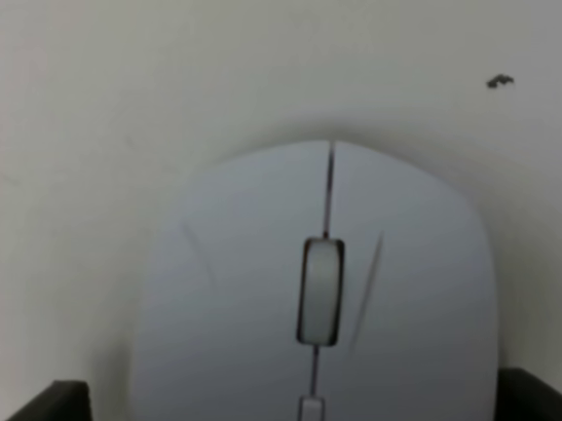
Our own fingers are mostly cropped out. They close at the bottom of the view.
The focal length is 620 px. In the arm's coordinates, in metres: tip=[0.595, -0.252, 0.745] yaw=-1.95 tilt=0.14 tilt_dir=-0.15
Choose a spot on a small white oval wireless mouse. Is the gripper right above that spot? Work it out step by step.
Small white oval wireless mouse: pixel (314, 329)
Spot straight below the gripper: (283, 403)
Offset right in the image: about 0.005 m
Offset up in the image: about 0.023 m
Image right, in the arm's axes = (cos(yaw), sin(yaw)) = (cos(-1.95), sin(-1.95)) = (-0.370, -0.929)
Image up, in the arm's axes = (-sin(yaw), cos(yaw)) = (0.929, -0.370)
Move = offset right * image right + offset up * image up = 0.005 * (-0.370, -0.929) + 0.023 * (0.929, -0.370) = (0.020, -0.013) m
Target = tip + move = (0.595, -0.252) + (0.020, -0.013) = (0.615, -0.265) m
Distance to move = sqrt(0.020^2 + (-0.013)^2) = 0.024 m
Lined up (within 0.02 m)? 0.024 >= 0.02, so no
